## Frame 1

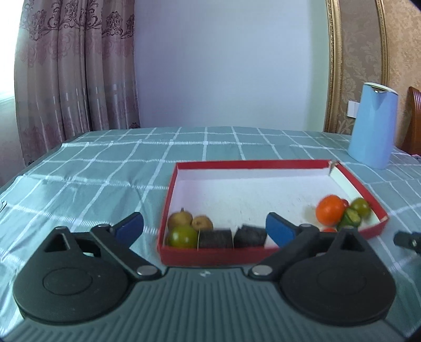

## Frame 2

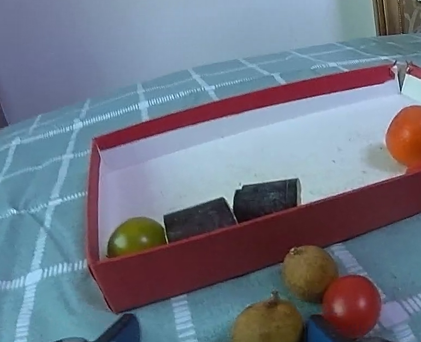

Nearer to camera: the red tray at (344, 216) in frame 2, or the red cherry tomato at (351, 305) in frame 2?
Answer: the red cherry tomato
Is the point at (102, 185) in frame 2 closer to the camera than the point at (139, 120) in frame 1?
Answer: yes
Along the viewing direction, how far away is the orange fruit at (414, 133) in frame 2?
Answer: roughly 0.244 m
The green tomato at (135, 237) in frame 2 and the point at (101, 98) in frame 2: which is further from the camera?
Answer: the point at (101, 98) in frame 2
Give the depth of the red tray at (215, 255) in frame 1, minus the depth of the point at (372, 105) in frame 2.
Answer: -0.201 m
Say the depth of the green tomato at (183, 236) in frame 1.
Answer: roughly 0.185 m
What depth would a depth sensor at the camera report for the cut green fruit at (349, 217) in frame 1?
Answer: roughly 0.196 m
